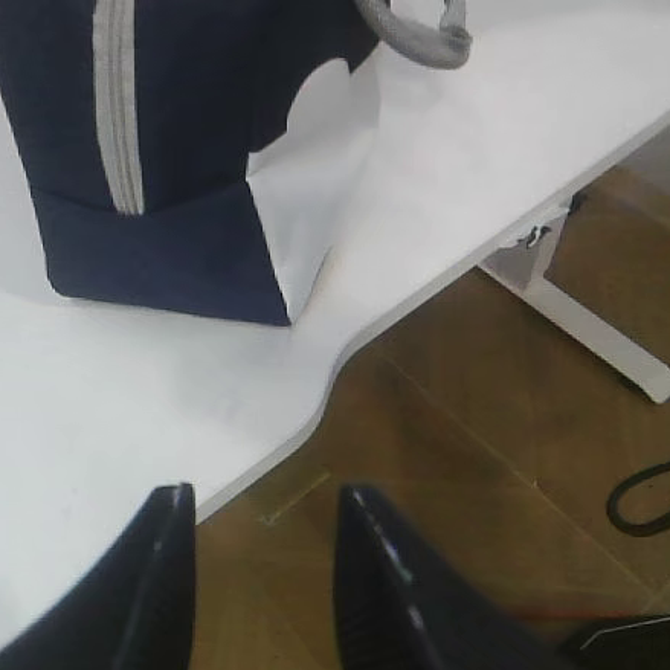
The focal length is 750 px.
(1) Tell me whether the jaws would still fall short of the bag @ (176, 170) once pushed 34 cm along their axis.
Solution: no
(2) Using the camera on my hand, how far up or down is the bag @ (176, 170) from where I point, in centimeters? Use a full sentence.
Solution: Relative to where the jaws point in the wrist view, the bag @ (176, 170) is 3.1 cm up.
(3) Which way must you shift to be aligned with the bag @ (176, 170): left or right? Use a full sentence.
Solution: To reach the bag @ (176, 170), the hand has to go left.
